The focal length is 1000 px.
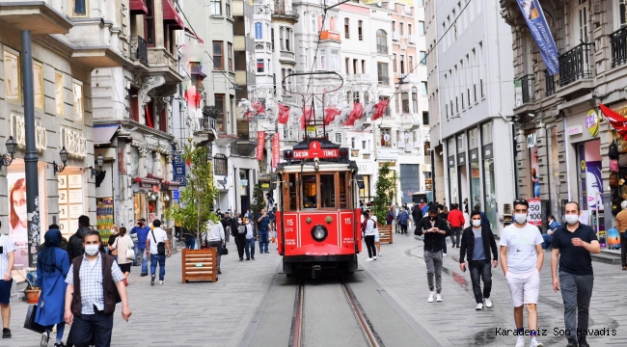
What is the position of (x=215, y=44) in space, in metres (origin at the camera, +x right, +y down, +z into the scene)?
(-6.36, -8.36, 65.06)

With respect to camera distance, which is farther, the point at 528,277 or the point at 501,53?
the point at 501,53

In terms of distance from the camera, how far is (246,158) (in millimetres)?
72750

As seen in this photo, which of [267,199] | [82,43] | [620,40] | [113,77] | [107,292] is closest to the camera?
[107,292]

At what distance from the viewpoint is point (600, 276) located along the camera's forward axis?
21641 millimetres

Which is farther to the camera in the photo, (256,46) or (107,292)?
(256,46)

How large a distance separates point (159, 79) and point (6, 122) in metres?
17.9

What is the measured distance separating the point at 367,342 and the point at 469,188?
3625 centimetres

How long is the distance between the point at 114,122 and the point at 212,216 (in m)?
10.1

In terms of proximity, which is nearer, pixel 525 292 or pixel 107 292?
pixel 107 292

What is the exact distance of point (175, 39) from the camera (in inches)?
1832

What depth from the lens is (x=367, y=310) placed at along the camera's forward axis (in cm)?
1745

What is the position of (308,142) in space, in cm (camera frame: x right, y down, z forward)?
(-13, -76, 2436)

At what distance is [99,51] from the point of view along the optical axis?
30266mm

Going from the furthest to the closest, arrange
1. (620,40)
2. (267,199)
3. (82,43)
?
(267,199) → (82,43) → (620,40)

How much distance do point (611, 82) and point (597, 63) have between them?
4.57 feet

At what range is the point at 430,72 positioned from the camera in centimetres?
6319

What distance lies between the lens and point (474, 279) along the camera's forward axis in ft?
54.4

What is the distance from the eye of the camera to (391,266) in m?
29.2

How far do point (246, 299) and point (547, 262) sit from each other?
393 inches

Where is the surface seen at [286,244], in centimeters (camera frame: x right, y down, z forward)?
(-62, 167, 2358)

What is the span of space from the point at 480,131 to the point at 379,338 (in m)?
32.4

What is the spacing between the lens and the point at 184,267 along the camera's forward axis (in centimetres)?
2577
